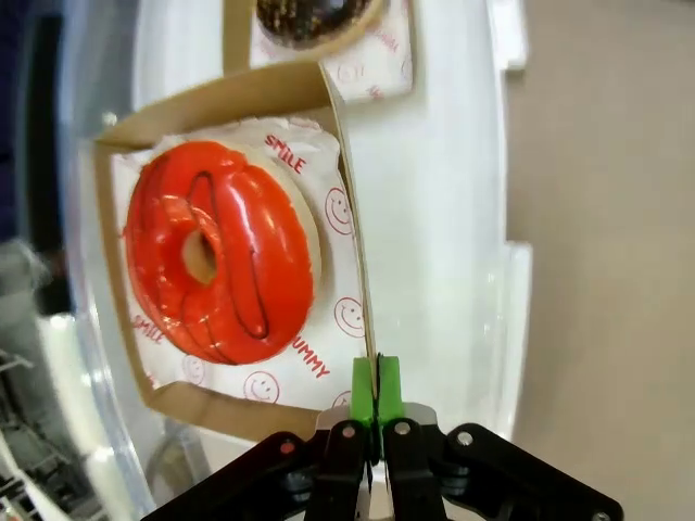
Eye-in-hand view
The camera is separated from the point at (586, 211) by 210 mm.
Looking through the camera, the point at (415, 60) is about 221 mm away.
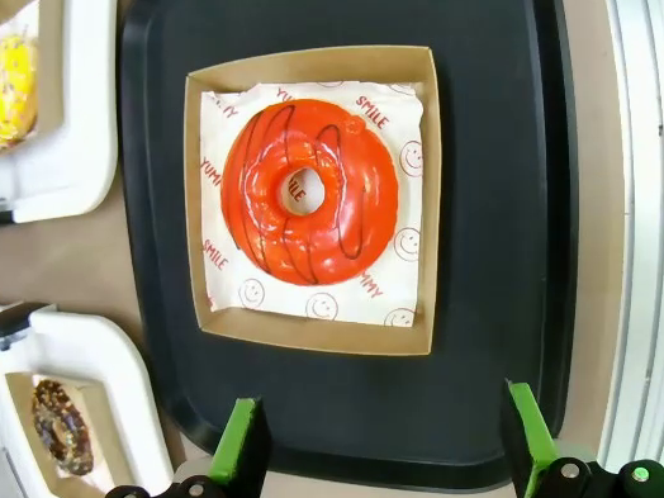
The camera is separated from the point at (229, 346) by 291 mm.
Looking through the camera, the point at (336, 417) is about 275 mm away.
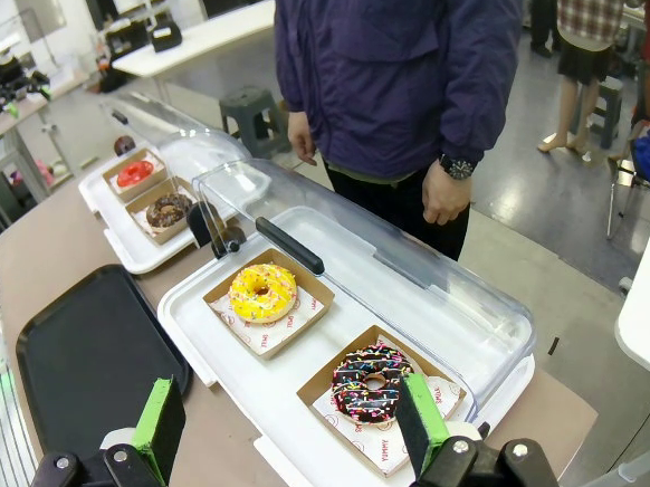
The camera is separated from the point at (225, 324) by 533 mm.
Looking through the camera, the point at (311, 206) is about 671 mm away.
